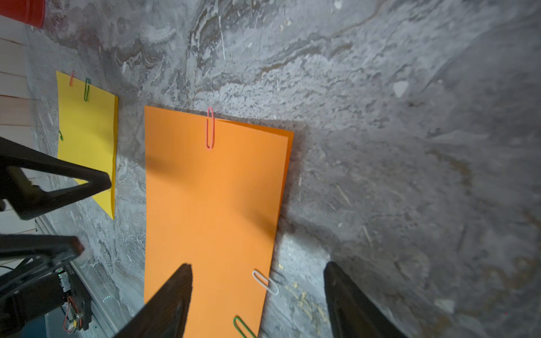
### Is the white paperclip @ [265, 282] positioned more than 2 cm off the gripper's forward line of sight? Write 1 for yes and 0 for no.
1

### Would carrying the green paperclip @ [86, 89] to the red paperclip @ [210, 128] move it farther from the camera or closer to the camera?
closer

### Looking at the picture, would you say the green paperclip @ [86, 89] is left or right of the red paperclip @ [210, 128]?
left

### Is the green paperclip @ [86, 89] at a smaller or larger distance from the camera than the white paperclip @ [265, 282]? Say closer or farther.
farther

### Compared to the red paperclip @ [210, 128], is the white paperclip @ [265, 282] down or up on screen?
down

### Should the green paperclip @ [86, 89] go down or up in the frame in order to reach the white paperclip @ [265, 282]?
down

